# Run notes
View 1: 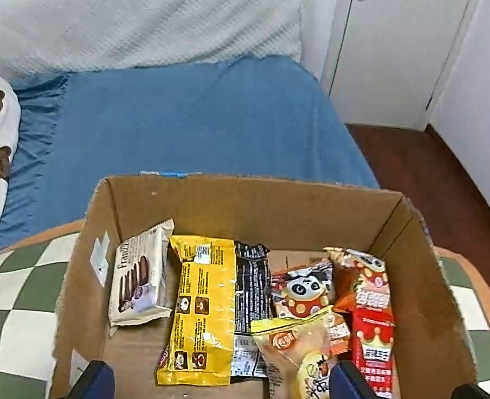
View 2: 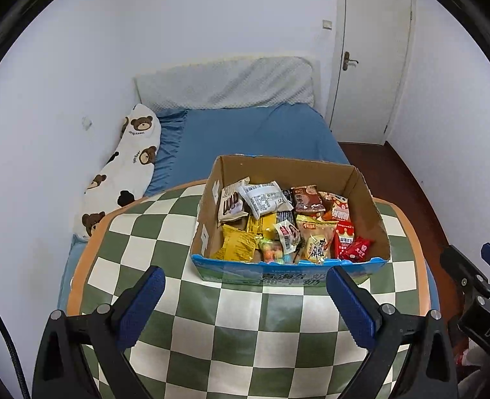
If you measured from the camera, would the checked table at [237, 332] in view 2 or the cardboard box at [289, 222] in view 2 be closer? the checked table
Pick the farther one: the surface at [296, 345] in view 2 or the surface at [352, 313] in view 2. the surface at [296, 345] in view 2
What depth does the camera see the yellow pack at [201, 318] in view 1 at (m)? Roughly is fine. 0.28 metres
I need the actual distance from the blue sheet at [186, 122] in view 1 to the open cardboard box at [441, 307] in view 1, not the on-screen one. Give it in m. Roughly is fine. 0.98 metres
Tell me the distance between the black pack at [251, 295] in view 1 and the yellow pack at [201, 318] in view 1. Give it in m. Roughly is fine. 0.05 metres
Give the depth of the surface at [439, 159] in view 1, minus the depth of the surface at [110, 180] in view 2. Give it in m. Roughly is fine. 1.07 metres
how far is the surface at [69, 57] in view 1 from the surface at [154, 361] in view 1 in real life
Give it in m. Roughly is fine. 1.44 metres
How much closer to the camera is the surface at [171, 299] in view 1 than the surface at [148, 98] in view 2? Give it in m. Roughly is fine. 1.07 metres
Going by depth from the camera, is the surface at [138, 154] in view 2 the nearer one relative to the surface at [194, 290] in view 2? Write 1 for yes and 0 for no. 0
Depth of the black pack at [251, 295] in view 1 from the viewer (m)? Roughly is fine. 0.31 metres
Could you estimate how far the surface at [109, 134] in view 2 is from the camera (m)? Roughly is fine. 1.03 metres
